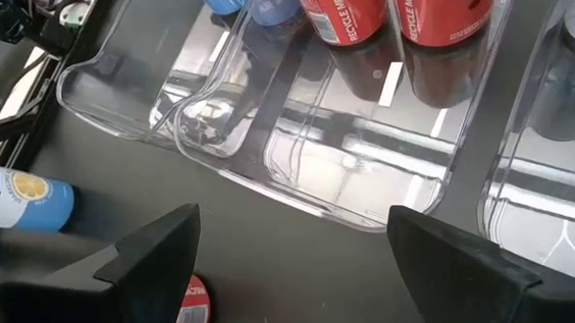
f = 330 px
Does the hand have to go higher or lower in its camera image to point at the red can near [191, 308]? It has to go down to point at the red can near [191, 308].
How far is it, along the gripper's heading, from the fingertips to the red can near [191, 308]? Roughly 110 mm ahead of the tips.
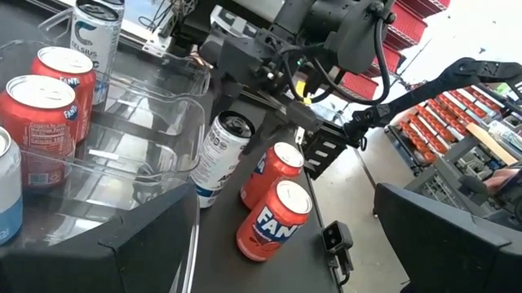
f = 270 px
How far is it, along the gripper's heading, from the fingertips to the white-and-black soda can near [218, 155]? Roughly 232 mm ahead of the tips.
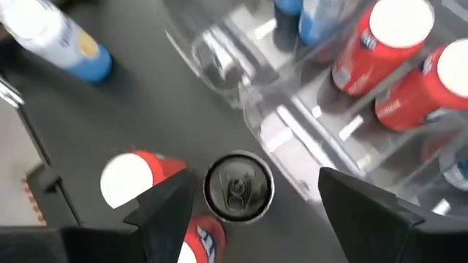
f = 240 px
How far is it, along the gripper's heading, from the fingertips to the dark-topped can near [238, 185]? Roughly 66 mm ahead of the tips.
